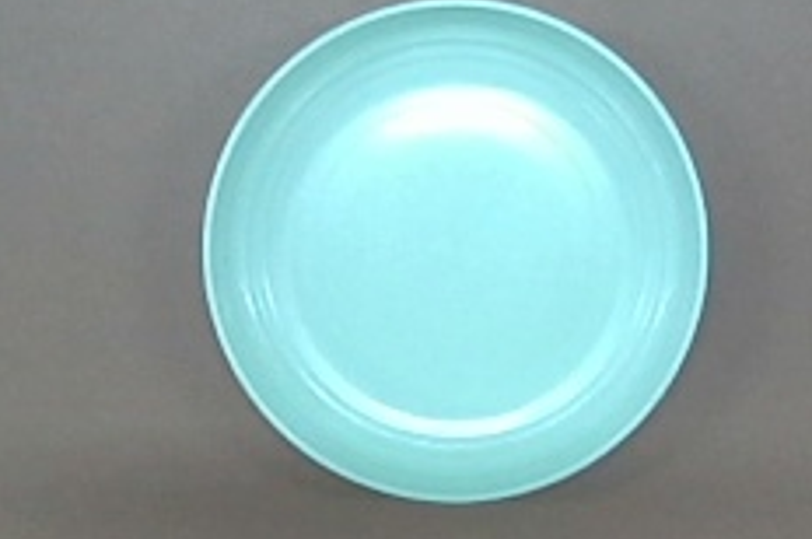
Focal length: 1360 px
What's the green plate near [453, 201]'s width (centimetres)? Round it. roughly 20 cm
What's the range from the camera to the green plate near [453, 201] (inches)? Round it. roughly 22 in
